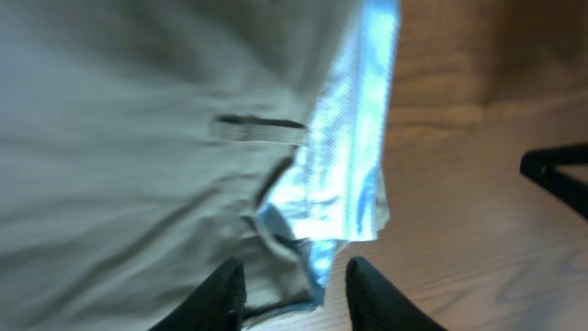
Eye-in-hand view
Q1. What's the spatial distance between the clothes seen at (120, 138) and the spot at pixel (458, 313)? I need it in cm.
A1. About 37.0 cm

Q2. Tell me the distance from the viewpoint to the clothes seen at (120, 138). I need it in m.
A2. About 0.178 m

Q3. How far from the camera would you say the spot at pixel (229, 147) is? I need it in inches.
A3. About 7.8 in

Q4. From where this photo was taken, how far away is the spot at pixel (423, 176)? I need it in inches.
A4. About 9.9 in

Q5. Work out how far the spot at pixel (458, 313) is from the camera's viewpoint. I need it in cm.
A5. About 32.8 cm

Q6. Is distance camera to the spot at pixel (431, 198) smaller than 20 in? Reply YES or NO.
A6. YES

